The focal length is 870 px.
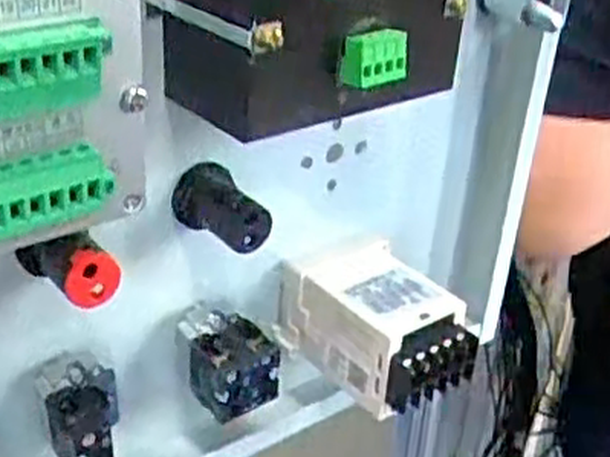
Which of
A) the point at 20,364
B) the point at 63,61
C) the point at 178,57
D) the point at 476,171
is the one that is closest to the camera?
the point at 63,61

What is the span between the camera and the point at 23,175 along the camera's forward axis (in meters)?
0.202

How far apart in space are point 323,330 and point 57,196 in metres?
0.207

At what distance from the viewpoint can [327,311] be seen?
0.389 m

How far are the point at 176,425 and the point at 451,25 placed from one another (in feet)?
0.722

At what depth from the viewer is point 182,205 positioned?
13.39 inches

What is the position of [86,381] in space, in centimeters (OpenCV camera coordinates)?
(-8.6, 6.0, 33.5)

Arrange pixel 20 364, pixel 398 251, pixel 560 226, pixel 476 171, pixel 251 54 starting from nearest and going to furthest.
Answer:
pixel 251 54 → pixel 20 364 → pixel 398 251 → pixel 476 171 → pixel 560 226

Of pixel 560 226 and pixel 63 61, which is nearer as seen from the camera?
pixel 63 61

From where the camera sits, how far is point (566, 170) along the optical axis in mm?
751

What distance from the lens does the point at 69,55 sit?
0.639 feet

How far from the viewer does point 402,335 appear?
36.6 cm

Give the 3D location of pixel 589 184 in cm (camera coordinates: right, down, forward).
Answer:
(24.2, -3.8, 75.9)

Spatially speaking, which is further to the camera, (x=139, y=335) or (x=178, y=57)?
(x=139, y=335)

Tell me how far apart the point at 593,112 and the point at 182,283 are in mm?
466

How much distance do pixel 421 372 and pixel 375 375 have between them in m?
0.020

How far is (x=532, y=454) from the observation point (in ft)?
4.881

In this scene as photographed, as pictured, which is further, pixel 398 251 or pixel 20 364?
pixel 398 251

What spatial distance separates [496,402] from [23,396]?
0.939 meters

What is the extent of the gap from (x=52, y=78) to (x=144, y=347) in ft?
0.652

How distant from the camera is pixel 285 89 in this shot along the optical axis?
11.60 inches

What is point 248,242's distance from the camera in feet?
1.114

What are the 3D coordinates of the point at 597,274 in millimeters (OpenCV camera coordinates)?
(294, 46, 901)
